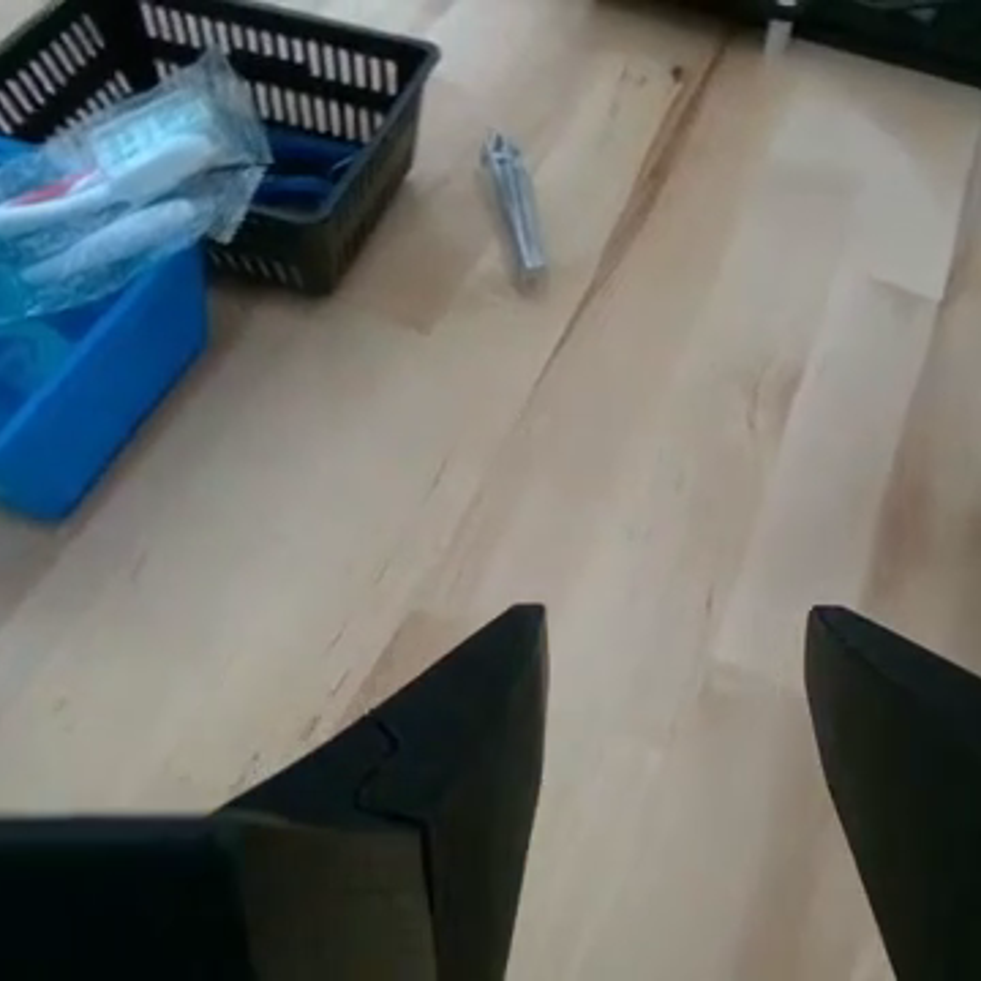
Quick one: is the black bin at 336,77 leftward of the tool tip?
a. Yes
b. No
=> a. Yes
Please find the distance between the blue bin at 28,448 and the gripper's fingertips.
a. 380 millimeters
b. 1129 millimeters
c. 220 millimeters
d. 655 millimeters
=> c. 220 millimeters
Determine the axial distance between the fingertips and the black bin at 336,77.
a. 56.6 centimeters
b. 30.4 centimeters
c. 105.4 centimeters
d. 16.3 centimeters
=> b. 30.4 centimeters
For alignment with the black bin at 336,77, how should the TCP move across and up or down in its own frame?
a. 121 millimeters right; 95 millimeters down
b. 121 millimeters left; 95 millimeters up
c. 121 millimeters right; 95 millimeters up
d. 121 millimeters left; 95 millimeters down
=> b. 121 millimeters left; 95 millimeters up
